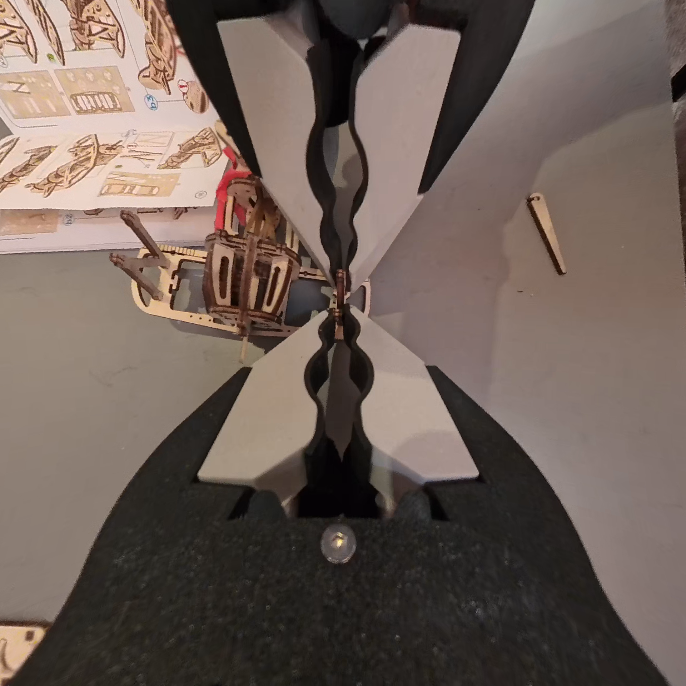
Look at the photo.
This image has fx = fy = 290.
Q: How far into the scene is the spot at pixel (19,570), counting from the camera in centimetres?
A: 15.4 centimetres
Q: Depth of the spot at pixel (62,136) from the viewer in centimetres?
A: 19.2 centimetres
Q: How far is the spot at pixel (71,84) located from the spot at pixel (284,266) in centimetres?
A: 20.0 centimetres
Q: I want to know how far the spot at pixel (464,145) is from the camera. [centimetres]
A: 18.5 centimetres
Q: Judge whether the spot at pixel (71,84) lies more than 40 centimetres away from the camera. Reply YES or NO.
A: NO
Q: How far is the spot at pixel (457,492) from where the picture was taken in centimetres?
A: 6.1 centimetres
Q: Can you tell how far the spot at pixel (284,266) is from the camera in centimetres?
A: 13.4 centimetres
